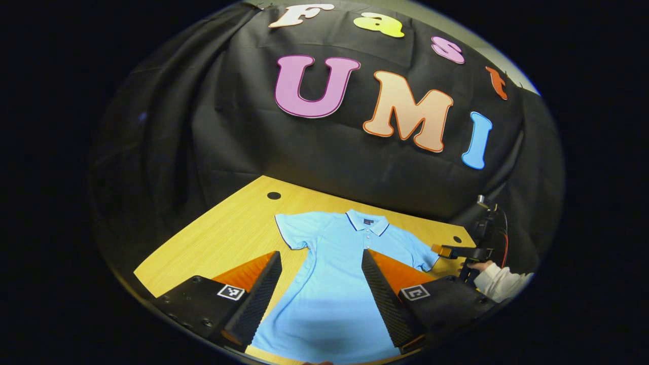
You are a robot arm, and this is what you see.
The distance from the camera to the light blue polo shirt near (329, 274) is 33.2 centimetres.
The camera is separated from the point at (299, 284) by 28.8 centimetres.
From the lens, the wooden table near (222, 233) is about 36.2 centimetres away.
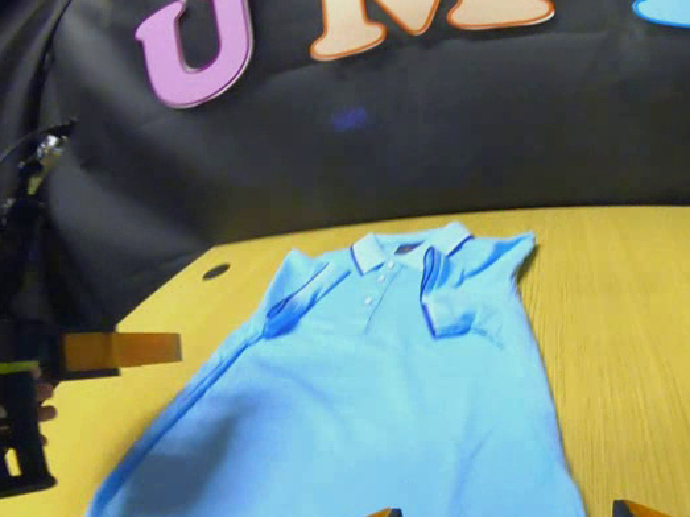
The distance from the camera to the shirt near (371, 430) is 28.9 centimetres.
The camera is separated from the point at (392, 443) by 26.9 centimetres.
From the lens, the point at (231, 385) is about 40.3 centimetres away.
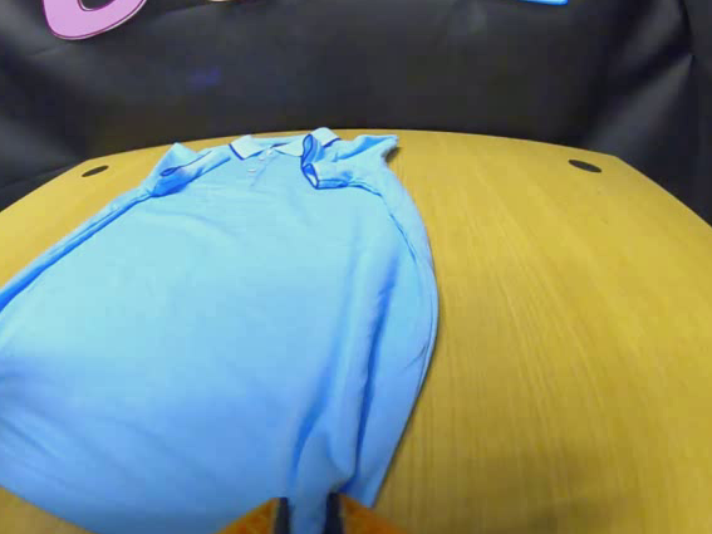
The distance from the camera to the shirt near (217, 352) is 20.7 centimetres.
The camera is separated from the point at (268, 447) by 15.4 centimetres.
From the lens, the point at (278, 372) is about 19.5 centimetres away.
